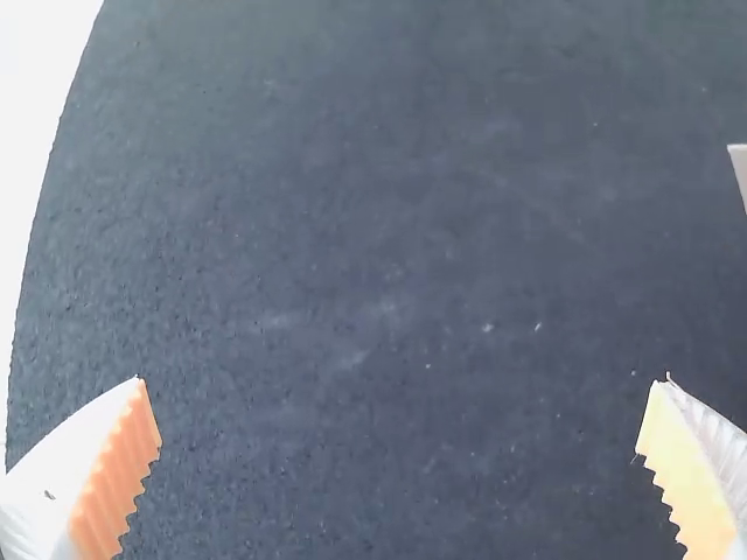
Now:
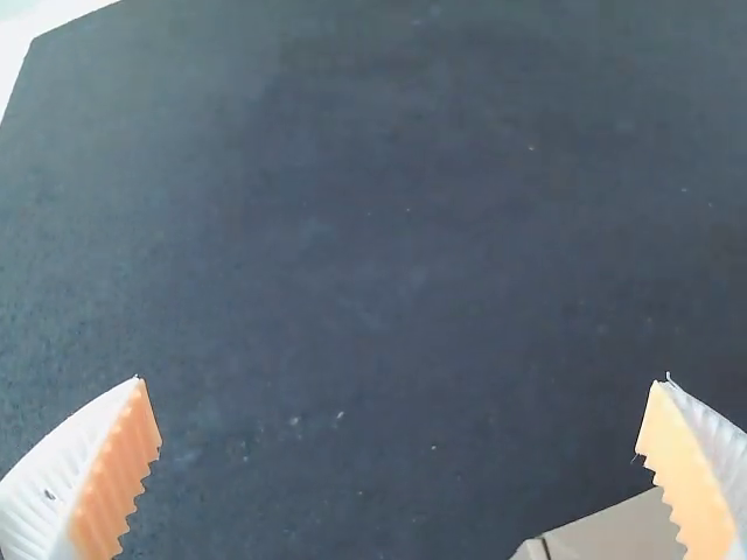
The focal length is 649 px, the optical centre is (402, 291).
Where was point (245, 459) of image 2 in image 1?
[423, 366]
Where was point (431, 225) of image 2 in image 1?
[620, 144]
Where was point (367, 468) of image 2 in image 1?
[561, 387]
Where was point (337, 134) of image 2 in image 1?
[516, 39]
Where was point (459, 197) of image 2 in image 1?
[645, 121]
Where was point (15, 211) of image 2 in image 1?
[130, 75]
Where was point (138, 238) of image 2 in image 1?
[291, 112]
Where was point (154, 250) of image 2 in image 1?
[312, 126]
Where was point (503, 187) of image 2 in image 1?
[685, 120]
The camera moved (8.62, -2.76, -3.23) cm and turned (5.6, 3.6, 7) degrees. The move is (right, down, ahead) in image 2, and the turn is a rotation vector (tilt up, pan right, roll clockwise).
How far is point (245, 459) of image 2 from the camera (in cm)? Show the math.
Same point in image 1: (423, 366)
Lens distortion: too large to triangulate
Estimated depth ≈ 34.8 cm
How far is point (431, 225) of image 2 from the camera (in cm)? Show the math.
Same point in image 1: (620, 144)
Lens distortion: too large to triangulate
Estimated depth ≈ 43.3 cm
